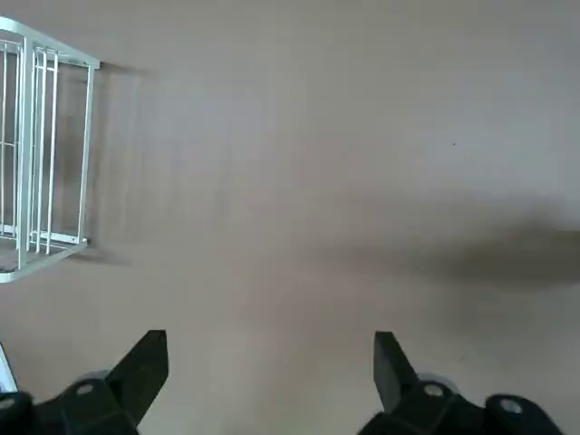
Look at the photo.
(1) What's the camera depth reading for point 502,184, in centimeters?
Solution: 59.5 centimetres.
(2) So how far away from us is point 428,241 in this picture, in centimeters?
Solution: 61.5 centimetres.
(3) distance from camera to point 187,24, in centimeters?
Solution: 55.3 centimetres.
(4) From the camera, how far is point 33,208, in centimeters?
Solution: 59.9 centimetres.
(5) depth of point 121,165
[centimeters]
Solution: 59.5 centimetres.
